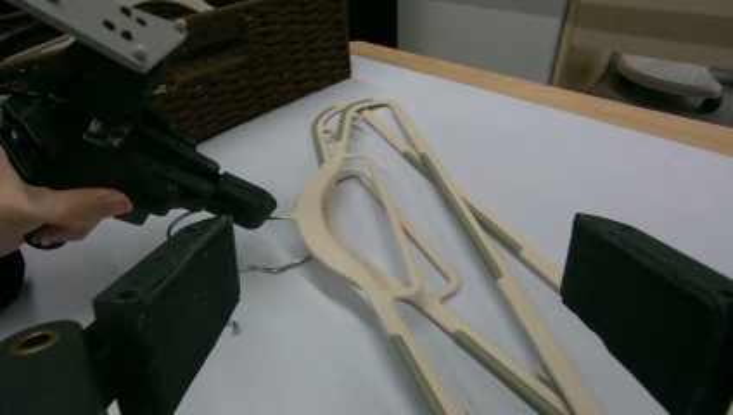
1. Quick one: depth of the surface at (286, 153)? Tell me briefly.
I'd say 15.1 inches.
2. Quick one: depth of the surface at (448, 71)? Tell me briefly.
I'd say 21.5 inches.
3. Quick one: depth of the surface at (235, 355)? Tell me briefly.
I'd say 8.6 inches.
4. Quick one: depth of the surface at (270, 280)? Tell me briefly.
I'd say 10.2 inches.
5. Quick one: depth of the surface at (695, 332)? Tell me briefly.
I'd say 2.5 inches.
6. Quick one: depth of the surface at (289, 376)? Tell me briefly.
I'd say 8.1 inches.
7. Depth to the surface at (654, 331), please. Tell me briefly.
Approximately 2.8 inches.
